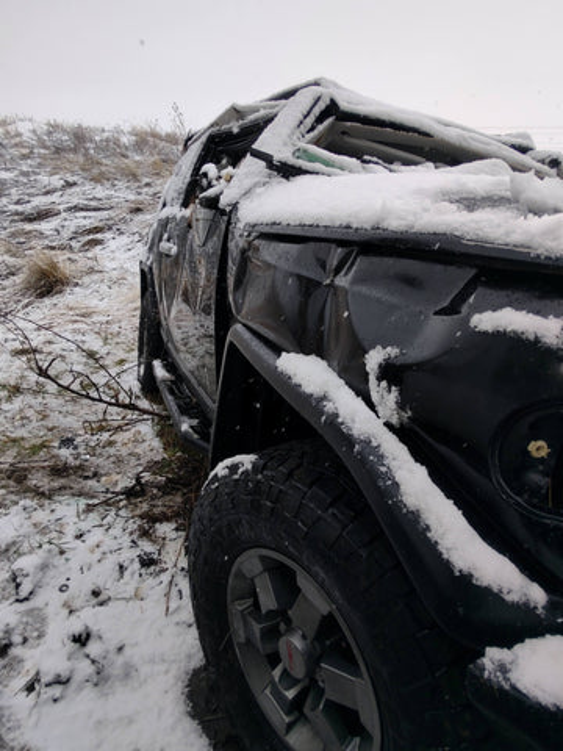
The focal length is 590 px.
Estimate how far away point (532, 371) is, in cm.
72.7
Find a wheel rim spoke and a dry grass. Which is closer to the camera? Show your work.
Wheel rim spoke: at (347, 689), depth ≈ 97.5 cm
Dry grass: at (46, 274), depth ≈ 495.7 cm
Depths: 97.5 < 495.7
Closer to the camera: wheel rim spoke
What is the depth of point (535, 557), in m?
0.740
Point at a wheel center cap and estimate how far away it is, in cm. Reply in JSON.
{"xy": [297, 654], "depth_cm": 105.7}
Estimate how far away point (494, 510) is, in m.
0.759
